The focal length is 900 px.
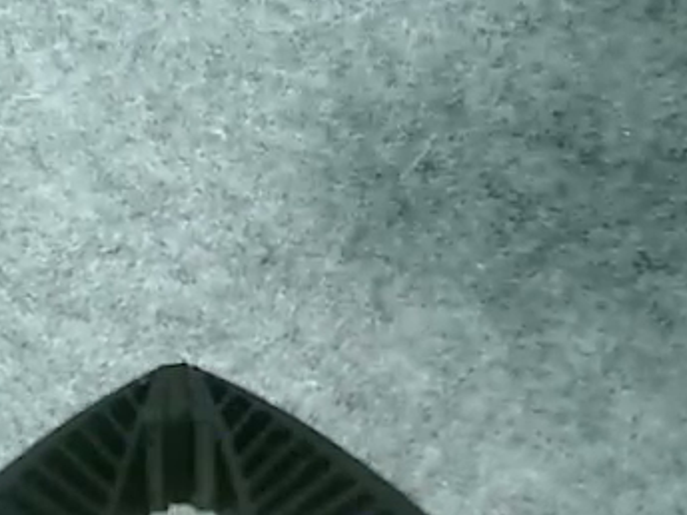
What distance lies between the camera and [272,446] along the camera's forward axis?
11.1cm

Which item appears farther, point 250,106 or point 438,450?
point 438,450

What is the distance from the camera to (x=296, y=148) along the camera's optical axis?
16.6 cm

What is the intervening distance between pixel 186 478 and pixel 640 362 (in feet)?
0.33

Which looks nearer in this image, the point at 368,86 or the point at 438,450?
the point at 368,86

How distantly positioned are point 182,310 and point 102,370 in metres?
0.02

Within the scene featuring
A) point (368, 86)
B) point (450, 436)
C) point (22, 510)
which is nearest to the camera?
point (22, 510)

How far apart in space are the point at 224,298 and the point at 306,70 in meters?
0.05

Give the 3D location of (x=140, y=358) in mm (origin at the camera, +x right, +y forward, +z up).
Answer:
(-41, 178, -20)

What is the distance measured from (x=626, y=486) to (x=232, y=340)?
0.273 feet

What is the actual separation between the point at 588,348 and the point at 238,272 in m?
0.07

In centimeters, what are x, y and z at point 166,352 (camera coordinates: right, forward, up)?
(-3.5, 17.8, -1.9)

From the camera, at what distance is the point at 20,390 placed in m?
0.18

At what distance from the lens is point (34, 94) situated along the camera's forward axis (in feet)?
0.53

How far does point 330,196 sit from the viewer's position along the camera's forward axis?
0.17m

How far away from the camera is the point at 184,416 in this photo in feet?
0.38

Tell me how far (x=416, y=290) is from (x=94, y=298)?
6.3 cm

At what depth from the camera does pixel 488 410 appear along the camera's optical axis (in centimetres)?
18.4

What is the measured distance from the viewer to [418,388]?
18.2cm

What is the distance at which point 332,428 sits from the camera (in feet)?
0.60

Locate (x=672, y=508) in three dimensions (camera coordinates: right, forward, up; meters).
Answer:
(0.065, 0.190, -0.050)

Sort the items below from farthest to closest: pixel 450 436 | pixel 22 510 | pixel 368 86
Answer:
pixel 450 436
pixel 368 86
pixel 22 510

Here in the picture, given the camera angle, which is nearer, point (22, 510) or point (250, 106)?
point (22, 510)
